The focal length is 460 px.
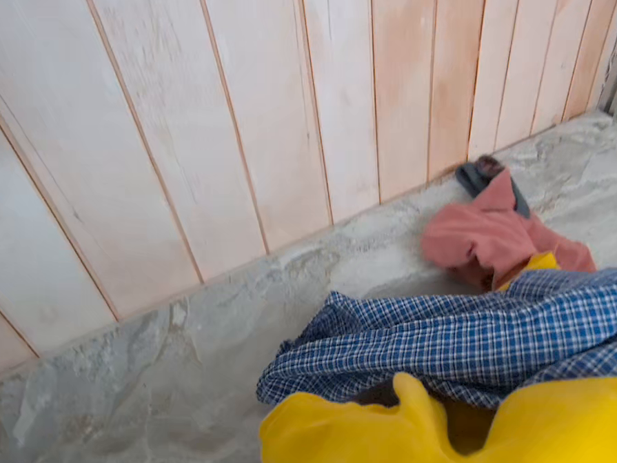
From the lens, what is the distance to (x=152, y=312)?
45.0 cm

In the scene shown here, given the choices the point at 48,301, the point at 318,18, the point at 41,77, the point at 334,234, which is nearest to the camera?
the point at 41,77

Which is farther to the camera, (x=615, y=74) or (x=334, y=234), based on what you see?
(x=615, y=74)

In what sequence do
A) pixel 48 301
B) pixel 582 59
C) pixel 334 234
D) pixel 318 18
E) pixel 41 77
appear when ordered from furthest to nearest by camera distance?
pixel 582 59
pixel 334 234
pixel 48 301
pixel 318 18
pixel 41 77

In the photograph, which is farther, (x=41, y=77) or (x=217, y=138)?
(x=217, y=138)

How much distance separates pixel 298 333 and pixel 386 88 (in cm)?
24.3

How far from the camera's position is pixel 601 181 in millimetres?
507

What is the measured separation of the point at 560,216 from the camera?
0.473 meters

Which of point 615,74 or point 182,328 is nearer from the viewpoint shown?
point 182,328

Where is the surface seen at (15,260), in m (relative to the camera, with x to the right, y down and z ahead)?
(-0.210, 0.023, 0.411)

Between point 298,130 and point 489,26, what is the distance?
0.788ft

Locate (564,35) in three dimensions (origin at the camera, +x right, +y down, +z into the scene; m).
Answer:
(0.326, -0.235, 0.547)

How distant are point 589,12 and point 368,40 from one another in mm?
333

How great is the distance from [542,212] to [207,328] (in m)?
0.364

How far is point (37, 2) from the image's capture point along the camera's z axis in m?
0.336

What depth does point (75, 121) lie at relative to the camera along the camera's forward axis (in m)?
0.378

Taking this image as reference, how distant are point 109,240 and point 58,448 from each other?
151mm

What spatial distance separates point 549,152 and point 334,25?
32.5 cm

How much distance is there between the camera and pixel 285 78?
424 millimetres

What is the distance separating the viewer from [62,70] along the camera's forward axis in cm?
35.9

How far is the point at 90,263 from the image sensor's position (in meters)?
0.438

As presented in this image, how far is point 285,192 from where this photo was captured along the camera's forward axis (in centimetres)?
48.5

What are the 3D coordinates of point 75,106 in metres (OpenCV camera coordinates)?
(-0.151, -0.078, 0.373)
